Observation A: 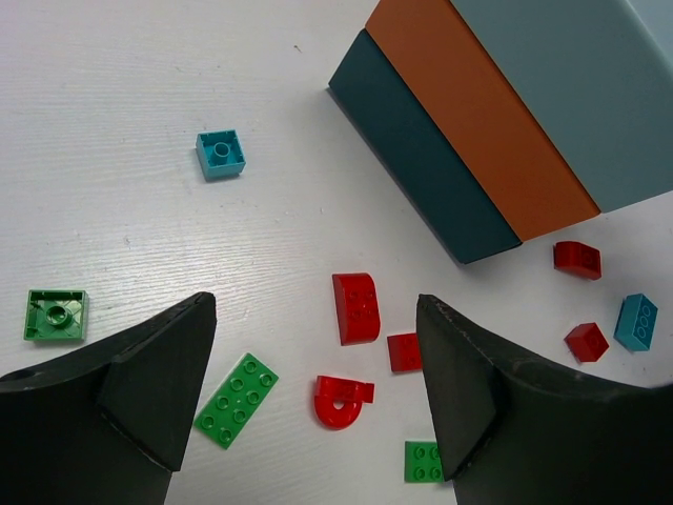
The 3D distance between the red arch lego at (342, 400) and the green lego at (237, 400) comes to 0.08 m.
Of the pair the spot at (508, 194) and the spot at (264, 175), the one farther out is the spot at (264, 175).
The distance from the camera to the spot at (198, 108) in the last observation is 0.36 m.
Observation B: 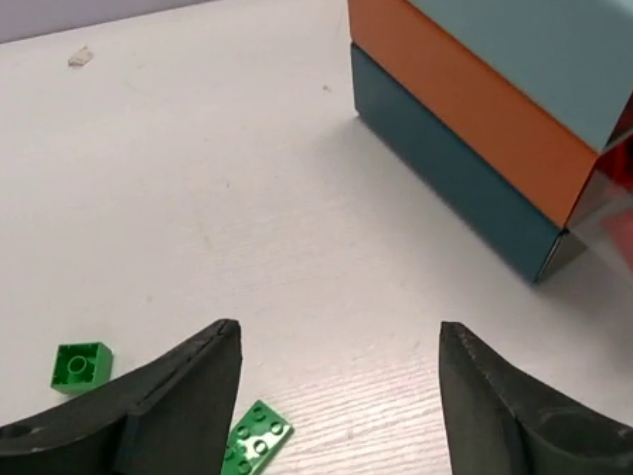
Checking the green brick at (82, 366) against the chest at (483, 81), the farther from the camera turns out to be the green brick.
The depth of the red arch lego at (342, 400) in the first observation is 0.33 m.
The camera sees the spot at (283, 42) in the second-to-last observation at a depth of 0.42 m.
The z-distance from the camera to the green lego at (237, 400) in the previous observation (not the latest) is 0.31 m.
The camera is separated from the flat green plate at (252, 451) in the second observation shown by 0.37 m.
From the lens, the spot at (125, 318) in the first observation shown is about 0.30 m away.
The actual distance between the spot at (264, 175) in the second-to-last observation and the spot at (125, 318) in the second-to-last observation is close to 0.17 m.
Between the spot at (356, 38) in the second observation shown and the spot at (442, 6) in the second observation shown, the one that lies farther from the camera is the spot at (356, 38) in the second observation shown.
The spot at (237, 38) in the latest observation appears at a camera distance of 0.60 m.
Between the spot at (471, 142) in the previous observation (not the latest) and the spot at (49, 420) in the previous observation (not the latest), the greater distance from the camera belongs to the spot at (471, 142) in the previous observation (not the latest).
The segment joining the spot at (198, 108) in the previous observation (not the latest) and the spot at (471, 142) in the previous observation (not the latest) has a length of 0.23 m.
